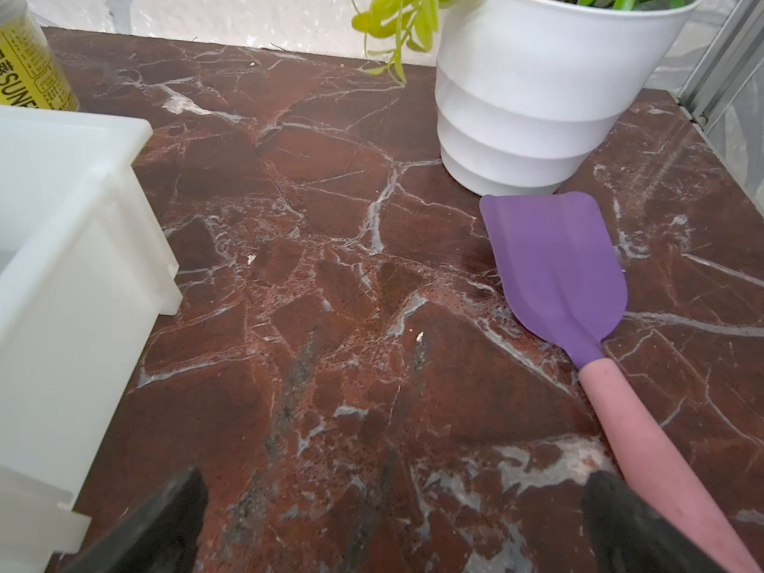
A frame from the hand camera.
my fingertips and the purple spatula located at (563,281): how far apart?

6.1 in.

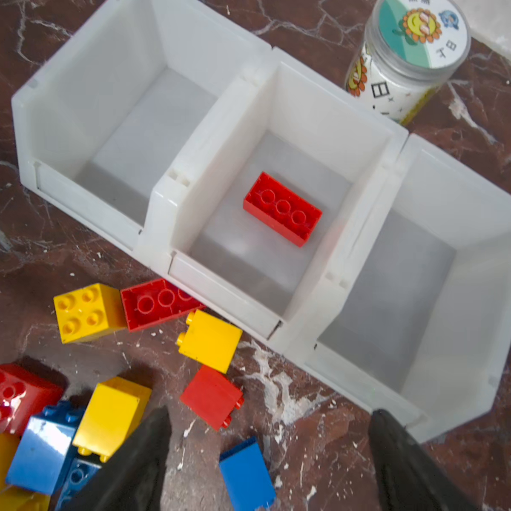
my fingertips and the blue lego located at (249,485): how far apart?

6.4 in.

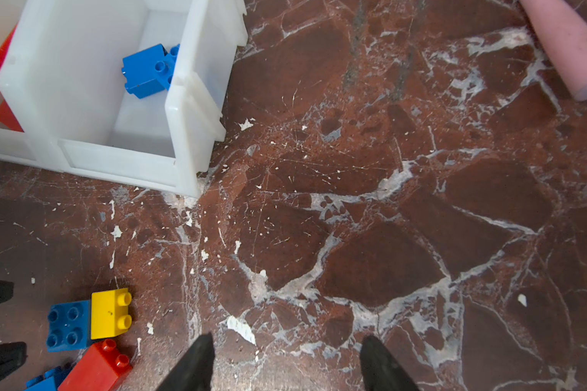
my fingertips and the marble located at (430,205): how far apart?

6.3 in.

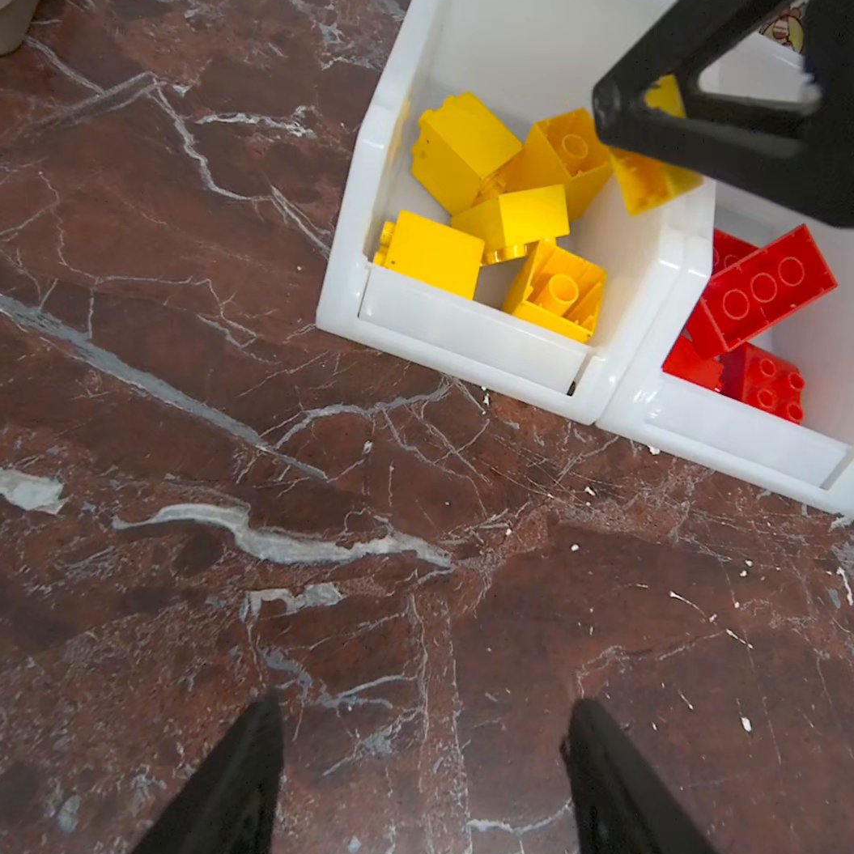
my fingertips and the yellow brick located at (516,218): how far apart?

7.3 in.

